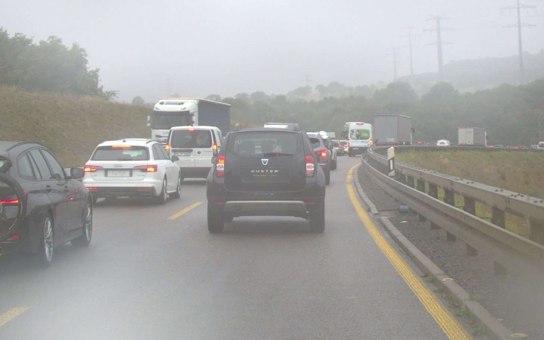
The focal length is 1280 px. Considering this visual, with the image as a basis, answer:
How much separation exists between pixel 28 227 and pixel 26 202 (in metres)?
0.25

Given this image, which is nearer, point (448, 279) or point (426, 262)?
point (448, 279)

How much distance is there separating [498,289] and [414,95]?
42.8ft

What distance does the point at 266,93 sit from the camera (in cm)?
1861

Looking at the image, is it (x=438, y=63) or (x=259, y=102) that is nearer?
(x=259, y=102)

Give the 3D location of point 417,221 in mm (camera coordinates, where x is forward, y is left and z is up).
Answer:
(20923, -2381, -837)

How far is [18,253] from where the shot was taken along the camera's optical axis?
505 inches

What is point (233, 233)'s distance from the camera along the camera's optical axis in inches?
746

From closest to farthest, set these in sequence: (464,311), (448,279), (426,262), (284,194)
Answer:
(464,311)
(448,279)
(426,262)
(284,194)

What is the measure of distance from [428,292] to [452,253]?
2726mm

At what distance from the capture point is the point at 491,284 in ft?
38.9

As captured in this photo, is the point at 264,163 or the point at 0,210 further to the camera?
the point at 264,163

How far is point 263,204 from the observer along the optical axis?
18.6 metres

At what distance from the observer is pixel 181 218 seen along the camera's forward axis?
910 inches

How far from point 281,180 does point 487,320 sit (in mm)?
8821

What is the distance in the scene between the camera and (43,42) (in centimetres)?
1282

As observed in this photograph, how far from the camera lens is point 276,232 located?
18711 mm

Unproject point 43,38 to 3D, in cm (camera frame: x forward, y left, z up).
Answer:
(1290, 231, 132)

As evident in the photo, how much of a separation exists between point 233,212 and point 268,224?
0.54 metres

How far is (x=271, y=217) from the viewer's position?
18.7m

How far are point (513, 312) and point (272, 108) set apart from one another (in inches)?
342

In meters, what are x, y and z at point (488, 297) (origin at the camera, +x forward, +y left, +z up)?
(11.03, -1.87, -1.10)

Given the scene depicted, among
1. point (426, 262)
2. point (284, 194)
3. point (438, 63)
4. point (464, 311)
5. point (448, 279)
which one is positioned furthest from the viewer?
point (438, 63)
